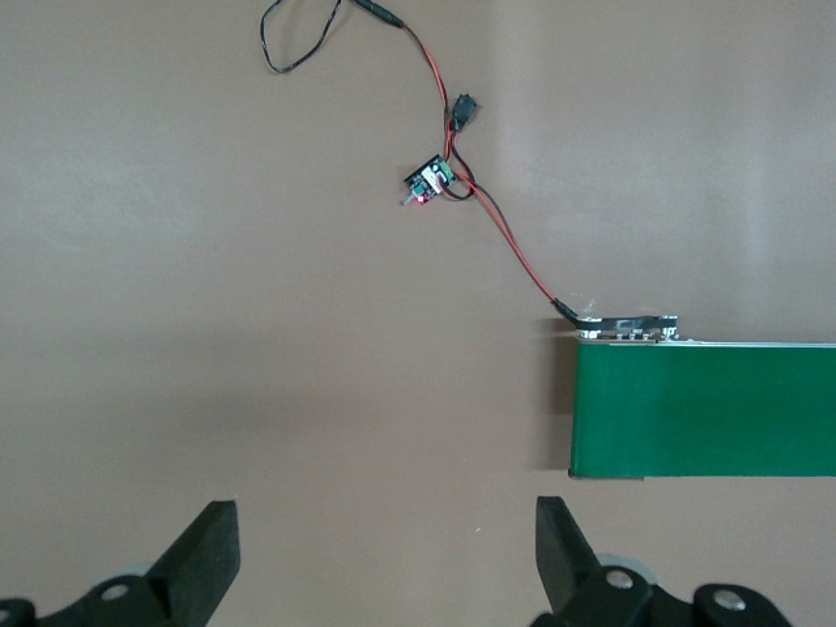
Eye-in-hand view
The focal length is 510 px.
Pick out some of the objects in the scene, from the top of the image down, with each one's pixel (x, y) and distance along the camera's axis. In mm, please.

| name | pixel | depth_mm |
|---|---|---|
| small circuit board | [430, 180] | 567 |
| green rectangular panel | [670, 408] | 547 |

